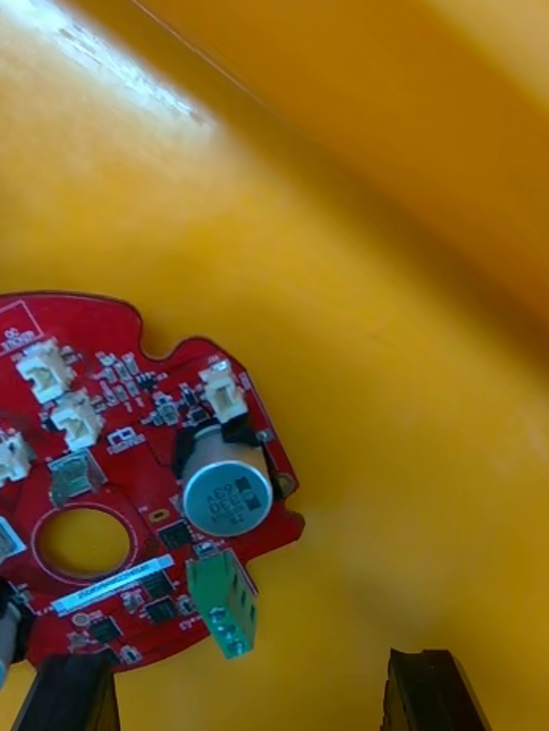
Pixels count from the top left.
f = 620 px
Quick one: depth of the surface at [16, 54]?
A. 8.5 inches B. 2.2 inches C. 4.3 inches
C. 4.3 inches
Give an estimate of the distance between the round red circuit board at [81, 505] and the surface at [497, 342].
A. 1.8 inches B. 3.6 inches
B. 3.6 inches
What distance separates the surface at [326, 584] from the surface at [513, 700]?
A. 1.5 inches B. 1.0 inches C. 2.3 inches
C. 2.3 inches
